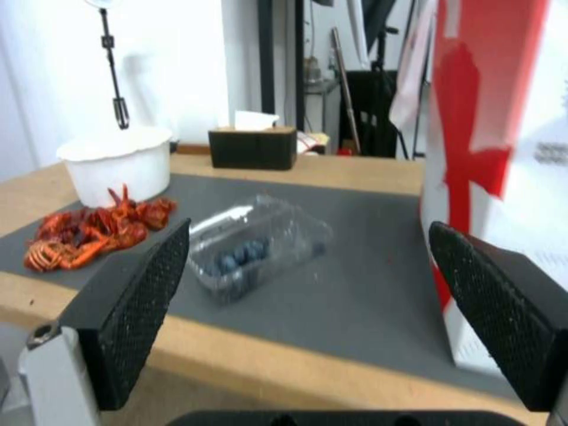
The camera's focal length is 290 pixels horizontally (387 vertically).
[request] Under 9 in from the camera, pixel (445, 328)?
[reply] no
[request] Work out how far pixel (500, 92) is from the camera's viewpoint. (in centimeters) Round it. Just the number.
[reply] 21
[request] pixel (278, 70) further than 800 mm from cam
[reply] yes
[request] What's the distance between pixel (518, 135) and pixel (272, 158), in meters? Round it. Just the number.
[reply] 0.60
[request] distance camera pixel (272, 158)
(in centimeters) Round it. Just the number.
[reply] 76
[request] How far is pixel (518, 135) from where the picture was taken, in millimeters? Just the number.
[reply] 205
